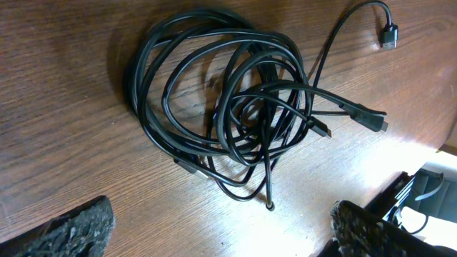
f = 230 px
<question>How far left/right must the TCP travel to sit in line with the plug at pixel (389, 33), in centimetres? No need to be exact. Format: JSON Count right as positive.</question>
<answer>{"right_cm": 17}</answer>
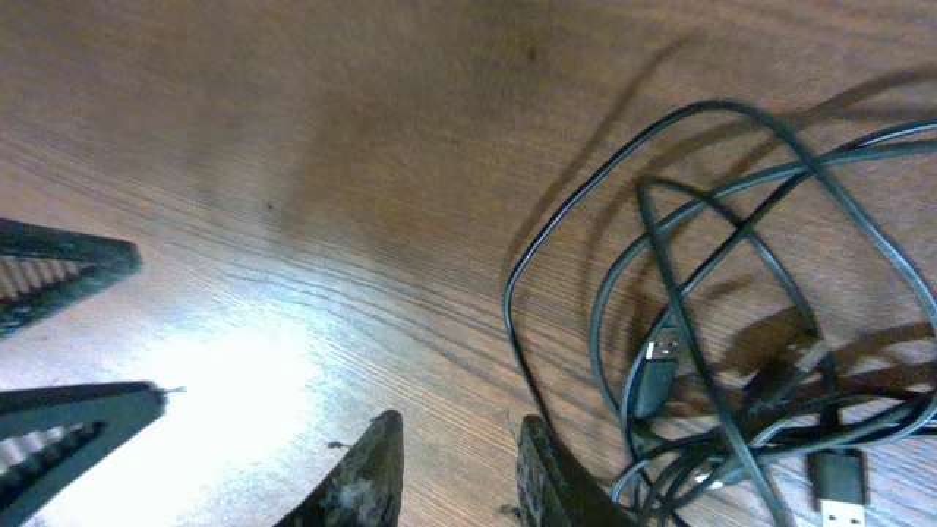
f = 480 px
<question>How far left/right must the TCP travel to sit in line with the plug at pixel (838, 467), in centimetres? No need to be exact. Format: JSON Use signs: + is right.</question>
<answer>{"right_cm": 13}</answer>
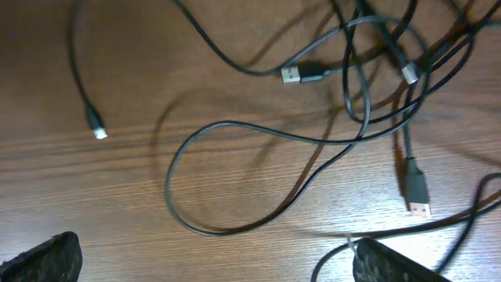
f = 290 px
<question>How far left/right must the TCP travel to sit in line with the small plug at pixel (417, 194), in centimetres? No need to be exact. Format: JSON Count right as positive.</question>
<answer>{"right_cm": 15}</answer>
